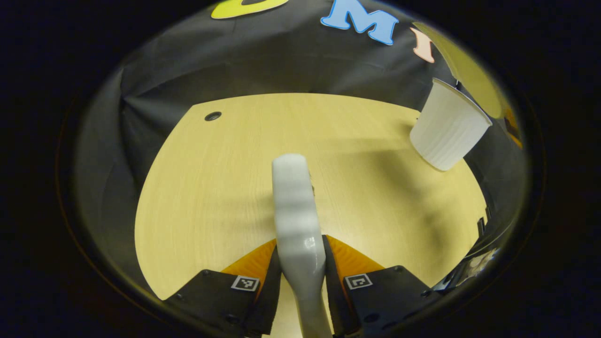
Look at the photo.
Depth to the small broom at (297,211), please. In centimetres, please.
The small broom at (297,211) appears at a camera distance of 12.1 cm.

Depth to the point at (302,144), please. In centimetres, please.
The point at (302,144) appears at a camera distance of 32.3 cm.

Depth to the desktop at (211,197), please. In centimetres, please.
The desktop at (211,197) appears at a camera distance of 22.6 cm.

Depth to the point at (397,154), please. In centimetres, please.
The point at (397,154) appears at a camera distance of 33.5 cm.

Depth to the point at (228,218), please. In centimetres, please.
The point at (228,218) appears at a camera distance of 20.8 cm.

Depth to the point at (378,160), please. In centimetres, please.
The point at (378,160) appears at a camera distance of 31.2 cm.

